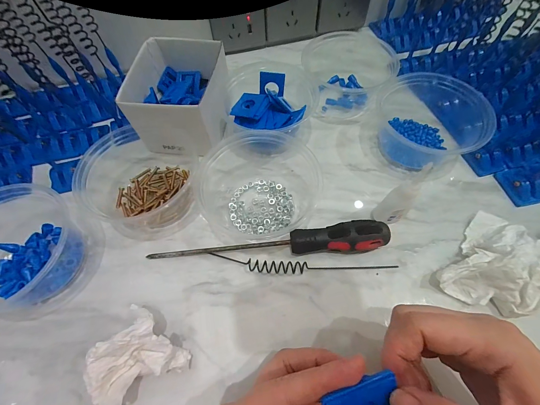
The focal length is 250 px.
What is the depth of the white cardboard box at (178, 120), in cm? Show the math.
Edge pixels: (171, 38), (171, 154)
Actual span across the view ≈ 14.5 cm
Apparent span = 154 - 38 = 116 px
Depth = focal length · actual span / apparent span = 250 · 14.5 / 116 = 31.2 cm
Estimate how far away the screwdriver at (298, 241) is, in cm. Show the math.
Edge pixels: (146, 258), (389, 227)
Actual span across the view ≈ 24.3 cm
Apparent span = √((389 - 146)² + (258 - 227)²) = 245 px
Depth = focal length · actual span / apparent span = 250 · 24.3 / 245 = 24.8 cm
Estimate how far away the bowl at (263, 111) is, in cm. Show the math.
Edge pixels: (230, 100), (317, 100)
Actual span across the view ≈ 11.4 cm
Apparent span = 317 - 230 = 87 px
Depth = focal length · actual span / apparent span = 250 · 11.4 / 87 = 32.8 cm
